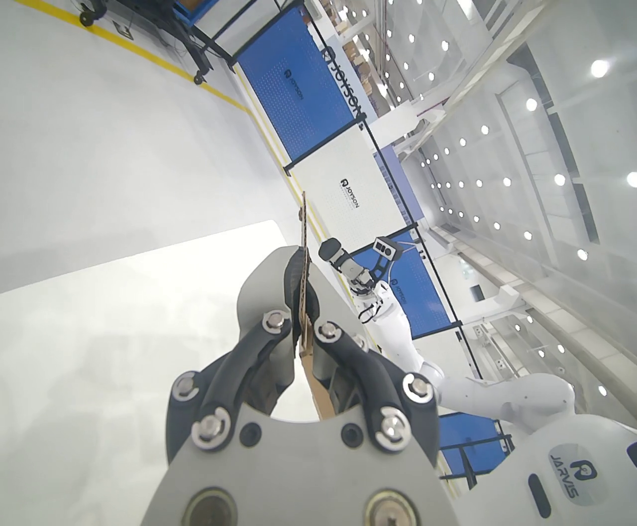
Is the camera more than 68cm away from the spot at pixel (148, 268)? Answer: no
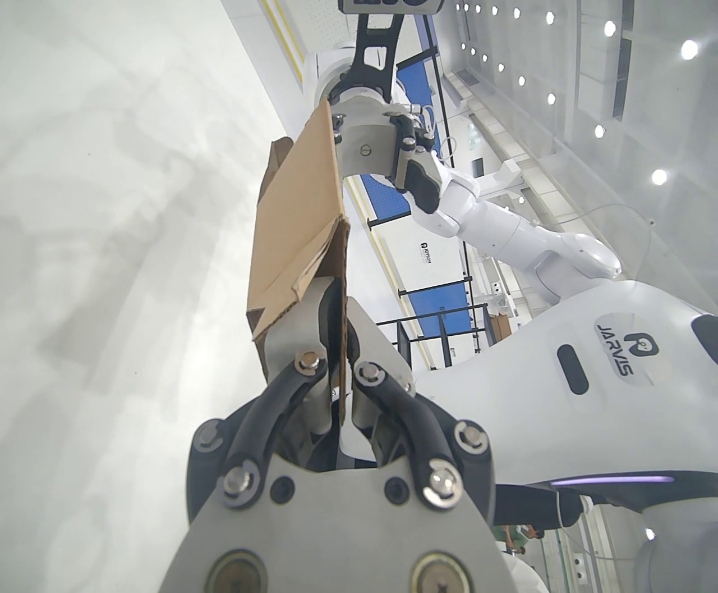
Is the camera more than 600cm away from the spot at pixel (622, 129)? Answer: no
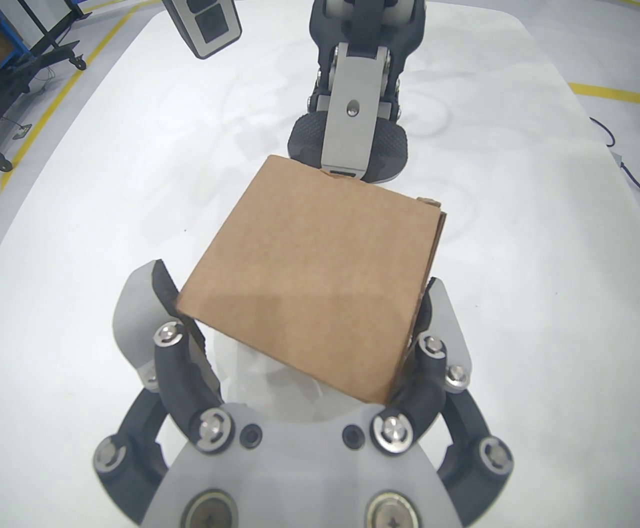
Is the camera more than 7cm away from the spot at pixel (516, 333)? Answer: yes
